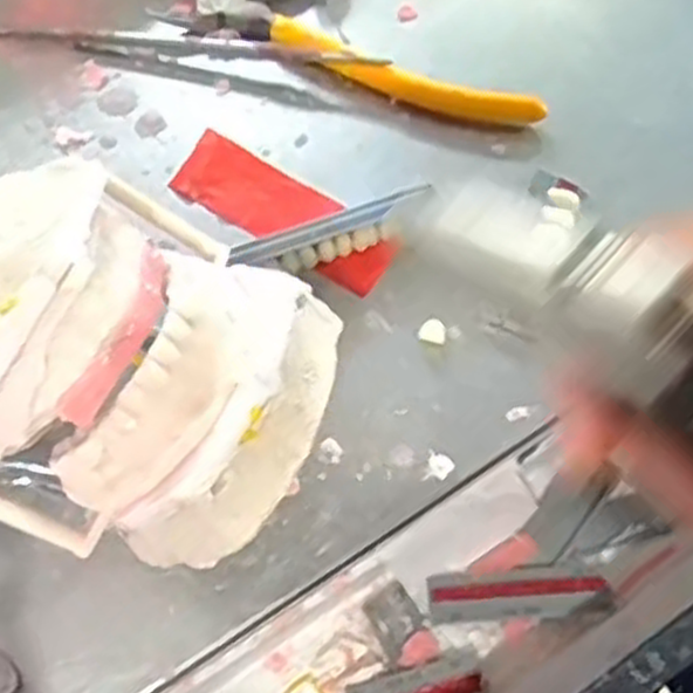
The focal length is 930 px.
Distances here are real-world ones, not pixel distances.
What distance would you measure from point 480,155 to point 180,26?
0.124m

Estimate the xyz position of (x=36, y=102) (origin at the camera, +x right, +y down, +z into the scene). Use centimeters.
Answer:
(-11.4, -9.0, 34.5)

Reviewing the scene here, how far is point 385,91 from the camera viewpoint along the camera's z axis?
0.343 metres

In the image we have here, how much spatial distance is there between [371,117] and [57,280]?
18.6 centimetres

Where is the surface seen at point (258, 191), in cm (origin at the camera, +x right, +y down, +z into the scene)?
(-3.1, -5.5, 32.9)

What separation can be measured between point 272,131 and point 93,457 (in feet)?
0.551

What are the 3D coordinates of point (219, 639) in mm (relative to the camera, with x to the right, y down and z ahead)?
(-37, 85, 273)

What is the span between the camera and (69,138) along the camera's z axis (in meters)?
0.338

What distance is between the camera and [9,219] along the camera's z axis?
190mm

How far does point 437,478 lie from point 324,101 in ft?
0.489

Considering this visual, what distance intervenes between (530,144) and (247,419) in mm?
185

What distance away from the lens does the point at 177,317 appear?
0.662 ft

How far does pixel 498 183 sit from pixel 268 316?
0.141 m

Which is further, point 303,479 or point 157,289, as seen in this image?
point 303,479

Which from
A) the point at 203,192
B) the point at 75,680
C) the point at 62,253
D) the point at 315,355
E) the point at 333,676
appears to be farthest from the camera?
the point at 333,676

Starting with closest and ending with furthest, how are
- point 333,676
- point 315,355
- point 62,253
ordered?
1. point 62,253
2. point 315,355
3. point 333,676

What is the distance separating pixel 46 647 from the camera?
26.8 cm

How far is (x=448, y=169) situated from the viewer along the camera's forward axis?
0.335 meters

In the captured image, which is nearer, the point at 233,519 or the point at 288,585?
the point at 233,519

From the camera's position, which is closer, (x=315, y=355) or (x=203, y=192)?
(x=315, y=355)

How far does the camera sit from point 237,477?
0.673ft

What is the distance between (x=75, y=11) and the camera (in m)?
0.360

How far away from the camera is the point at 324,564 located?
278 mm
